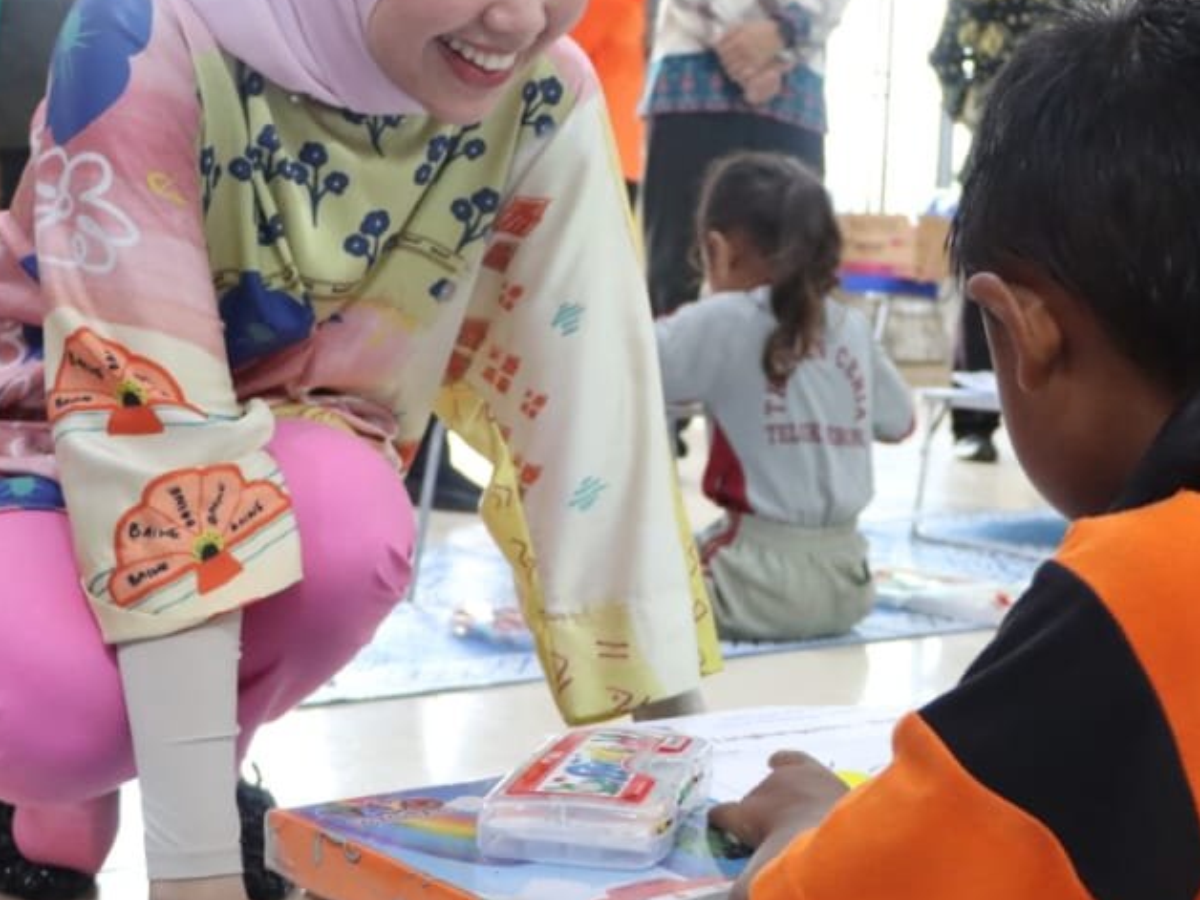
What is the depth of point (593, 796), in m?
1.160
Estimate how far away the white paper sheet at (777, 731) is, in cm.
147.3
